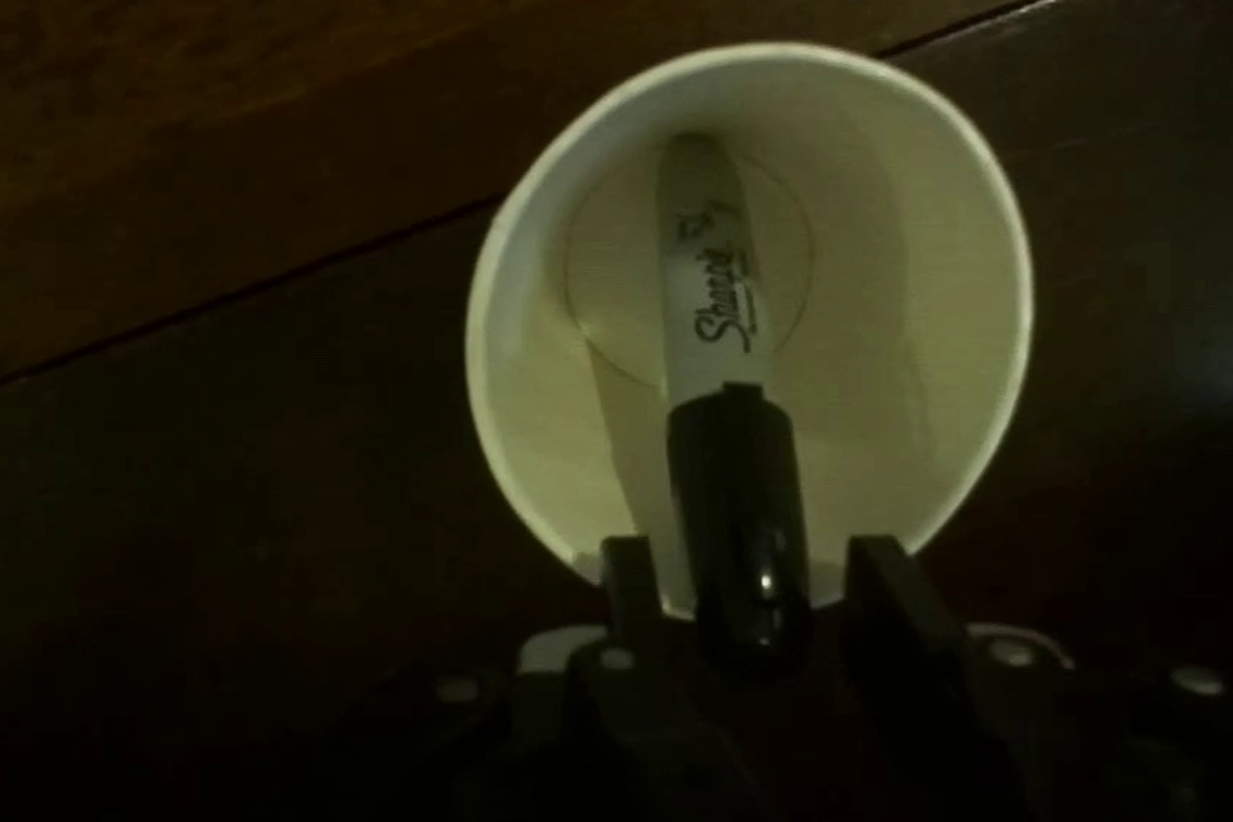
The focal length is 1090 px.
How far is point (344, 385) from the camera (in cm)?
28.5
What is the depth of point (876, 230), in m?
0.214
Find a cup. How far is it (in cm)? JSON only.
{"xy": [886, 220], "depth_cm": 20.4}
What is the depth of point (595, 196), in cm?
26.3
